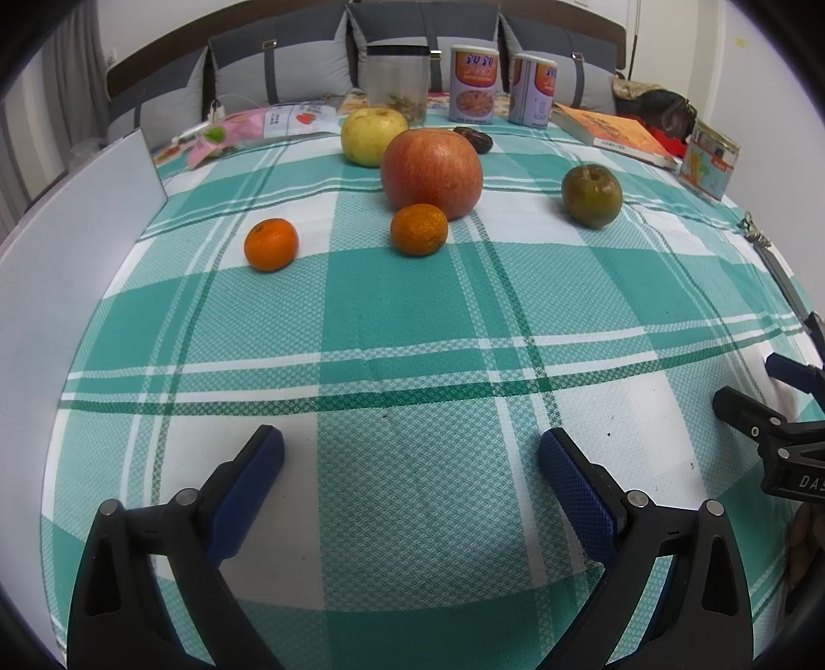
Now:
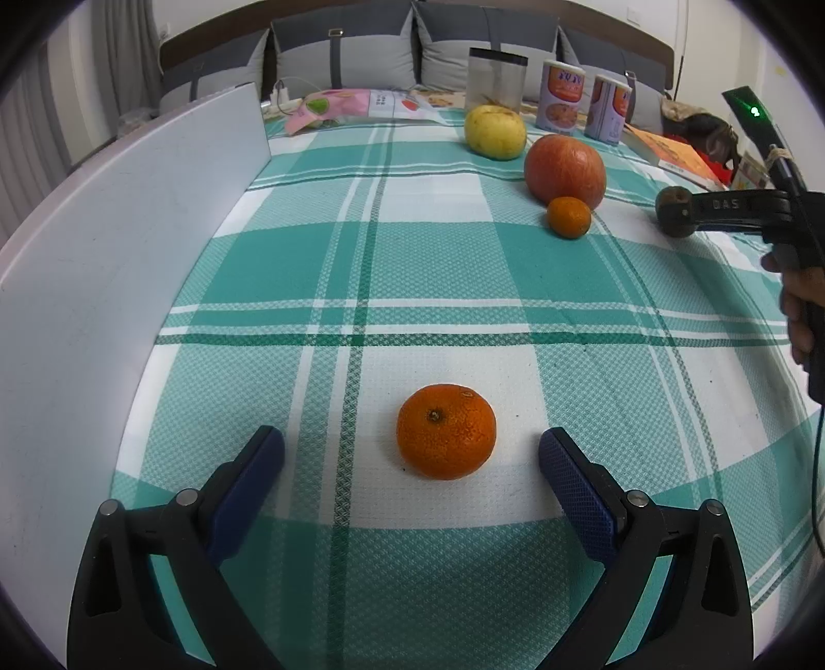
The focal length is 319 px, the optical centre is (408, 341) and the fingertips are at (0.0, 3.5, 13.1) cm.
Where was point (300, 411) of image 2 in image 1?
[127, 475]
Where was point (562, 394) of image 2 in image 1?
[340, 475]
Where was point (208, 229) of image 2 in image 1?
[97, 291]
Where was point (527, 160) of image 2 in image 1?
[382, 166]
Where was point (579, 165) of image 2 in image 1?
[430, 163]
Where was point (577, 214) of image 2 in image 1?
[420, 226]
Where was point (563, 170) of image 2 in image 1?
[412, 172]
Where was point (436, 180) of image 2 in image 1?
[292, 207]
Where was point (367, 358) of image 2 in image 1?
[172, 428]
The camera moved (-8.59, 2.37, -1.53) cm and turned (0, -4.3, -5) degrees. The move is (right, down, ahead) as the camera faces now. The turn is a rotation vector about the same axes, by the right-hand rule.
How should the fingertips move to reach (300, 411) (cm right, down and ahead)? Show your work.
Same point in image 1: (127, 475)
Lens distortion: too large to triangulate
Depth by eye ~ 12.1 cm
Right of the camera ~ -4.4 cm
Down from the camera ~ 2.8 cm
Offset = (right, down, depth) - fingertips = (-4.4, 2.8, 12.1) - (0.0, 3.5, 13.1) = (-4.4, -0.7, -1.0) cm
Between the fingers? maybe
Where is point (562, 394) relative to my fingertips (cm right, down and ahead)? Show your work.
Same point in image 1: (340, 475)
Lens distortion: too large to triangulate
Depth by eye ~ 12.3 cm
Right of the camera ~ 6.5 cm
Down from the camera ~ 2.3 cm
Offset = (right, down, depth) - fingertips = (6.5, 2.3, 12.3) - (0.0, 3.5, 13.1) = (6.5, -1.2, -0.8) cm
Between the fingers? no
